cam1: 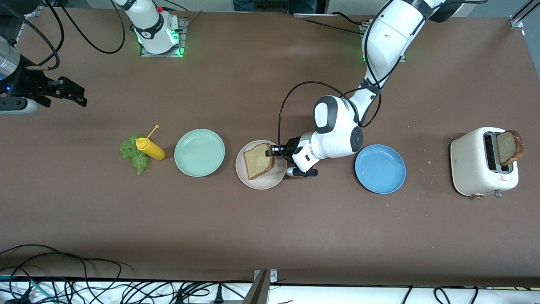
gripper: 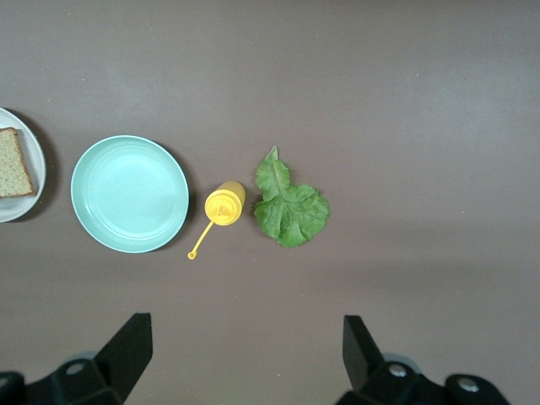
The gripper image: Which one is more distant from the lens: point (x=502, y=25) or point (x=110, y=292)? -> Point (x=110, y=292).
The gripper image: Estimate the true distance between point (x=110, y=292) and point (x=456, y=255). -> Roughly 629 millimeters.
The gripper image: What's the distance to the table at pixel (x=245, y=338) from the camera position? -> Roughly 609 millimeters.
